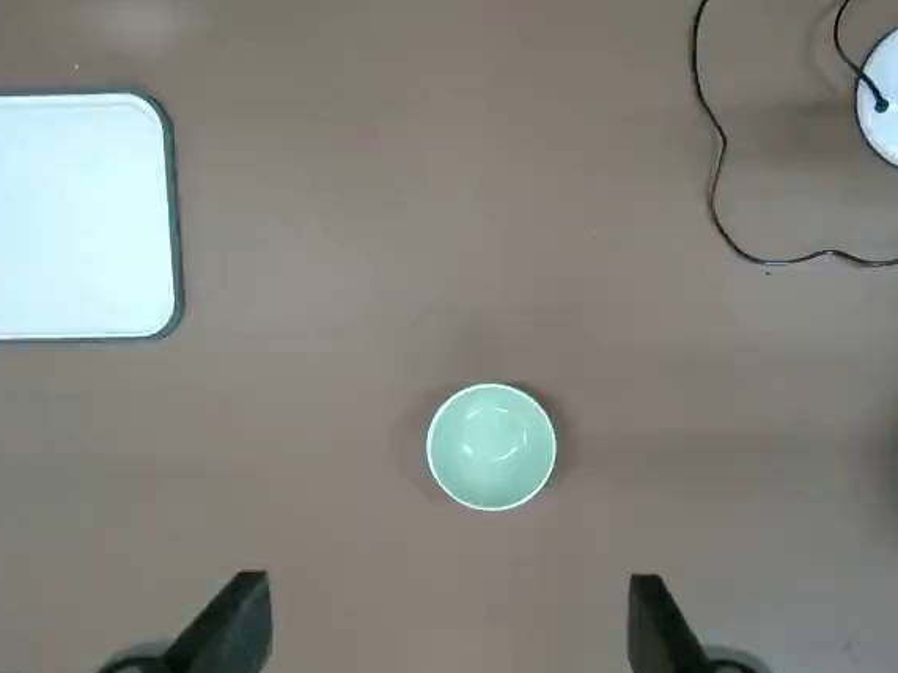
Operator: The small green bowl seen at <491, 447>: how wide?
Robot: 12.5cm
Operator: Need depth of the small green bowl seen at <491, 447> from the camera.
Robot: 61.2cm
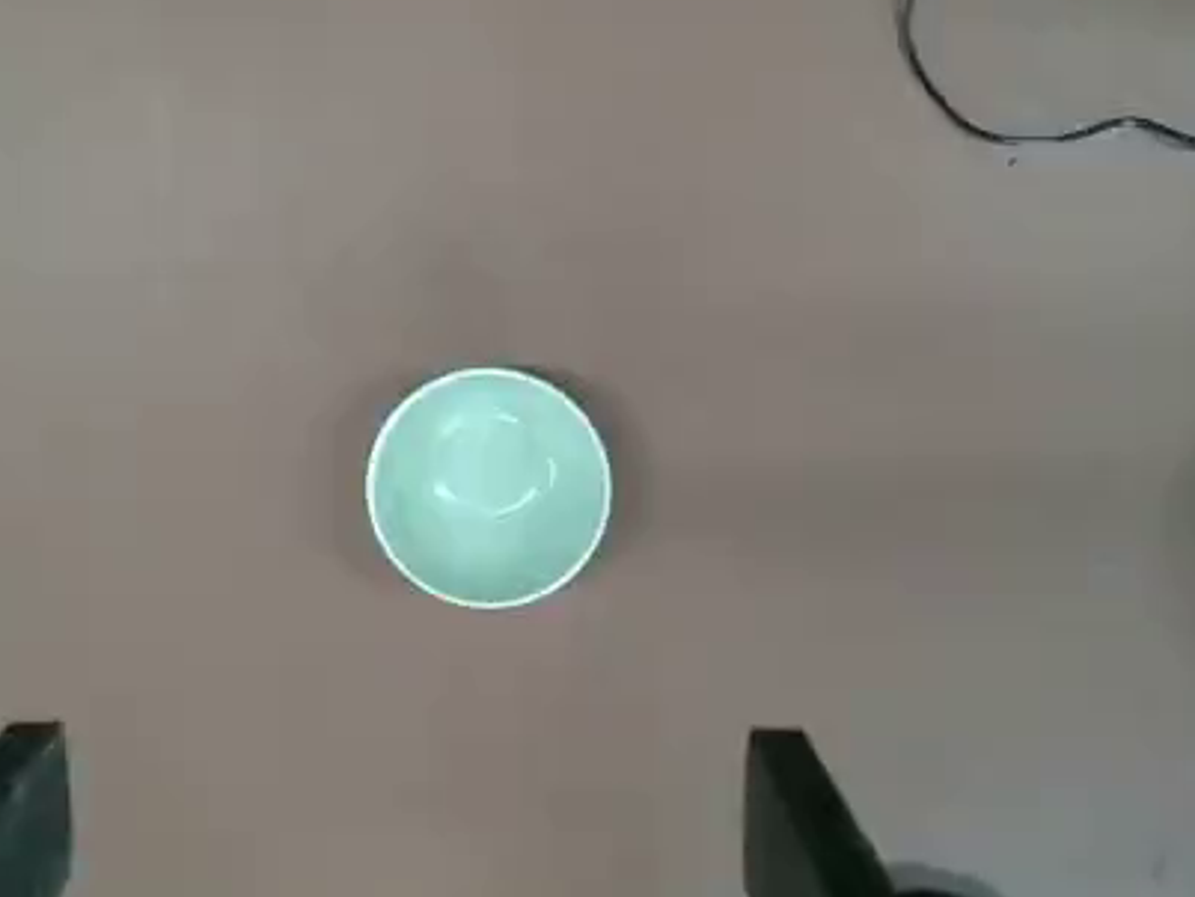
Operator: The small bowl seen at <491, 491>: how wide?
Robot: 12.5cm
Operator: Need depth of the small bowl seen at <491, 491> from the camera.
Robot: 61.2cm
